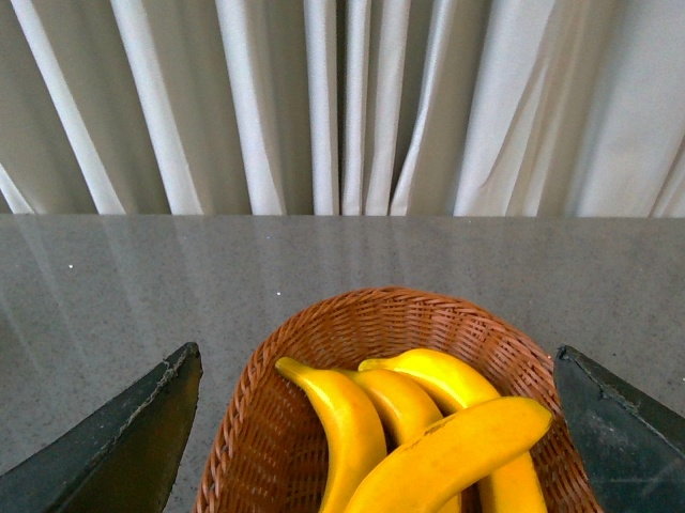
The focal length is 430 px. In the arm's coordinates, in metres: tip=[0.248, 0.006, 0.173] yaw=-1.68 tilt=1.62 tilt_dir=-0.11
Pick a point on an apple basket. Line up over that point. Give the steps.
Apple basket: pixel (268, 462)
Spot straight below the gripper: below the image
Offset right in the image: about -0.067 m
Offset up in the image: about 0.120 m
Image right, in the arm's axes = (cos(yaw), sin(yaw)) = (cos(-1.68), sin(-1.68)) = (-0.109, -0.994)
Image up, in the arm's axes = (-sin(yaw), cos(yaw)) = (0.994, -0.109)
Move = offset right * image right + offset up * image up = -0.067 * (-0.109, -0.994) + 0.120 * (0.994, -0.109) = (0.127, 0.054) m
Target = tip + move = (0.248, 0.006) + (0.127, 0.054) = (0.375, 0.060) m
Length of the move = sqrt(0.127^2 + 0.054^2) = 0.138 m
Lined up before moving (within 0.02 m)? 0.138 >= 0.02, so no
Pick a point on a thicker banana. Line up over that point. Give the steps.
Thicker banana: pixel (512, 491)
Spot straight below the gripper: below the image
Offset right in the image: about 0.088 m
Offset up in the image: about 0.082 m
Image right, in the arm's axes = (cos(yaw), sin(yaw)) = (cos(-1.68), sin(-1.68)) = (-0.109, -0.994)
Image up, in the arm's axes = (-sin(yaw), cos(yaw)) = (0.994, -0.109)
Move = offset right * image right + offset up * image up = 0.088 * (-0.109, -0.994) + 0.082 * (0.994, -0.109) = (0.072, -0.096) m
Target = tip + move = (0.248, 0.006) + (0.072, -0.096) = (0.320, -0.090) m
Length of the move = sqrt(0.072^2 + (-0.096)^2) = 0.120 m
Lined up before moving (within 0.02 m)? 0.120 >= 0.02, so no
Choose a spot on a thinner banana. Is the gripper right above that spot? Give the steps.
Thinner banana: pixel (408, 410)
Spot straight below the gripper: below the image
Offset right in the image: about 0.032 m
Offset up in the image: about 0.138 m
Image right, in the arm's axes = (cos(yaw), sin(yaw)) = (cos(-1.68), sin(-1.68)) = (-0.109, -0.994)
Image up, in the arm's axes = (-sin(yaw), cos(yaw)) = (0.994, -0.109)
Move = offset right * image right + offset up * image up = 0.032 * (-0.109, -0.994) + 0.138 * (0.994, -0.109) = (0.134, -0.047) m
Target = tip + move = (0.248, 0.006) + (0.134, -0.047) = (0.382, -0.041) m
Length of the move = sqrt(0.134^2 + (-0.047)^2) = 0.142 m
Lined up (within 0.02 m)? 0.142 >= 0.02, so no
